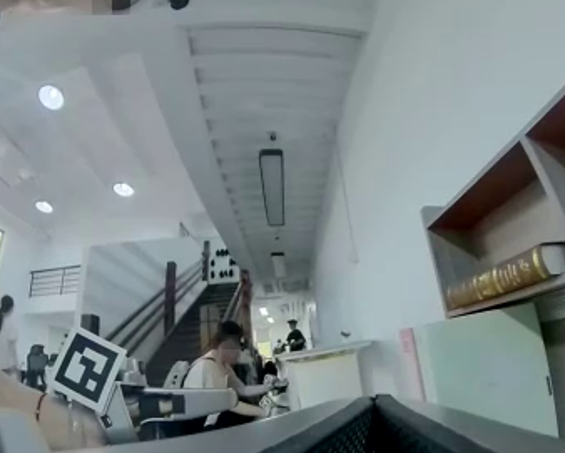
Not the pixel distance, the real one: how far is the point at x=157, y=141 from the point at x=161, y=351 in feet? approximately 9.5 feet
What's the range from the camera to the point at x=330, y=298 in feet? approximately 8.8 feet
Camera distance of the point at x=157, y=141 in feet? approximately 10.5 feet
Can you tell me whether the point at x=343, y=132 or the point at x=313, y=223 is closer to the camera? the point at x=343, y=132
Estimate how far from the lens the point at x=386, y=59 is. [feet] approximately 3.5 feet
Tell me: the point at x=161, y=351 or the point at x=254, y=331, which is nearer the camera? the point at x=161, y=351
How far apart, point to point, are the point at x=386, y=59 and the point at x=254, y=331 in feet? approximately 14.5 feet
